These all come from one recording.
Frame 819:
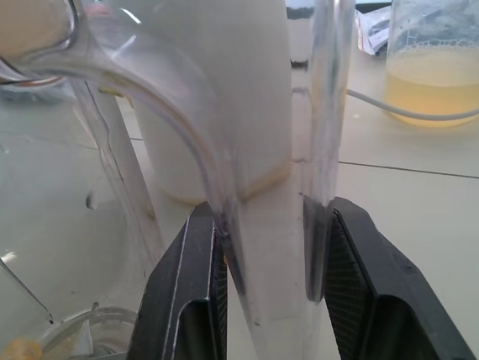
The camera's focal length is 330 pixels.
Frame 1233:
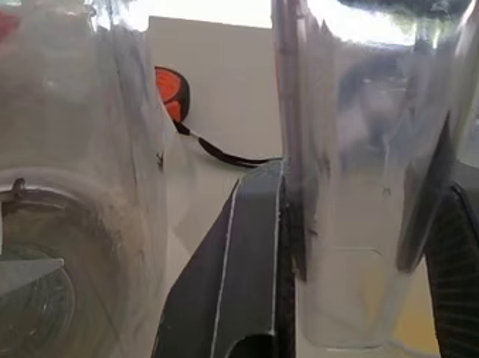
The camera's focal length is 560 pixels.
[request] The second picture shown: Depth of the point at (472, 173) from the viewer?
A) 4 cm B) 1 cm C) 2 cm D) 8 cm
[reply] D
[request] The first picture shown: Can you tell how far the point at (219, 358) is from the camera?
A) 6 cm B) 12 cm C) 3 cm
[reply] A
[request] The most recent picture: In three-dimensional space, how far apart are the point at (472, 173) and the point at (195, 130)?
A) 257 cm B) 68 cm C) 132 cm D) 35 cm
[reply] D
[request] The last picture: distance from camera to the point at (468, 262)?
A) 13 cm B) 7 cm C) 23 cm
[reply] B
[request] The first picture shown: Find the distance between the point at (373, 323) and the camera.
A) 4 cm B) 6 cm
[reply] B
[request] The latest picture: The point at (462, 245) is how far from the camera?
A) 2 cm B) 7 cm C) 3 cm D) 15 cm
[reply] B
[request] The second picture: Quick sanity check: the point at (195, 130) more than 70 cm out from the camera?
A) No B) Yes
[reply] A
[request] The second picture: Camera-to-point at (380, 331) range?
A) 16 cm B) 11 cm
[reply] B
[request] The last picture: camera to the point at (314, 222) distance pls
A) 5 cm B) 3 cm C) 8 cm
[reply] C
